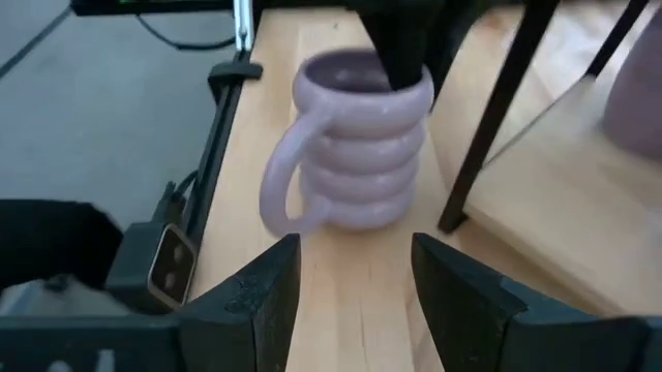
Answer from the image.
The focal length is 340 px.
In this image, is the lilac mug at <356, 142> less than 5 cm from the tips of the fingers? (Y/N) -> N
